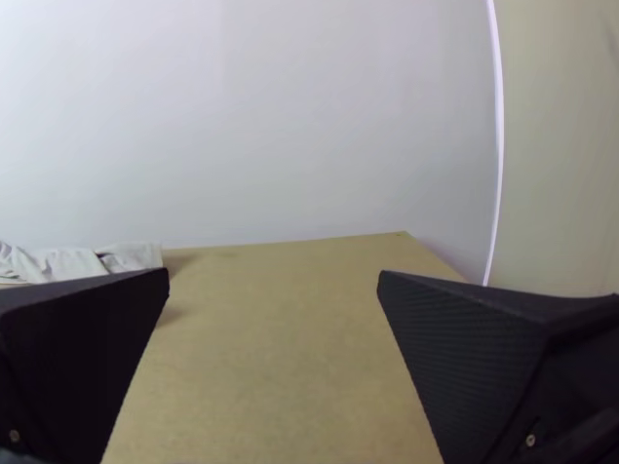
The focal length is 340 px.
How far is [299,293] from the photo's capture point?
0.405m

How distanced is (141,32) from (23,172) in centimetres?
36.4

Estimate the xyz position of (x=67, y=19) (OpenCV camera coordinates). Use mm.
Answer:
(-438, -381, 400)

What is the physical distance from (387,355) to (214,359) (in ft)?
0.516

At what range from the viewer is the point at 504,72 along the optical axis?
23.61 inches

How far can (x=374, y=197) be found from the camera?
62.3cm

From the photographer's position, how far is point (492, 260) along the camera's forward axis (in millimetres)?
737

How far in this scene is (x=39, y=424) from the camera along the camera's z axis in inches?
1.61

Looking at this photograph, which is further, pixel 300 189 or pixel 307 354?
pixel 300 189

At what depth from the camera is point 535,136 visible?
66.5cm

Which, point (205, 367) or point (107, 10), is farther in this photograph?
point (107, 10)

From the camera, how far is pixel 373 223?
639 millimetres

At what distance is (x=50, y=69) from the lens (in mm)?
425

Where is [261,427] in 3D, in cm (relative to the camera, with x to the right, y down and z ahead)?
(-3.1, 14.5, 21.4)

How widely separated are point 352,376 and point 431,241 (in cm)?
47.9

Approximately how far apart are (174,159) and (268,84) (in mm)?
208

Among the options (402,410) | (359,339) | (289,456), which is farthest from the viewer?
(359,339)

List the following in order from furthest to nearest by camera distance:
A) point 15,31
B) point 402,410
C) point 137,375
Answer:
1. point 15,31
2. point 137,375
3. point 402,410

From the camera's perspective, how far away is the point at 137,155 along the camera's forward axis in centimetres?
51.7

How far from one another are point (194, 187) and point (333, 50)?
346 mm

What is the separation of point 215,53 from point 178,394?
506 mm

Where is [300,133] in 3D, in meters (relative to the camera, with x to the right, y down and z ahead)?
(-0.014, -0.170, 0.561)

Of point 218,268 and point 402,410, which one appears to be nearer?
point 402,410
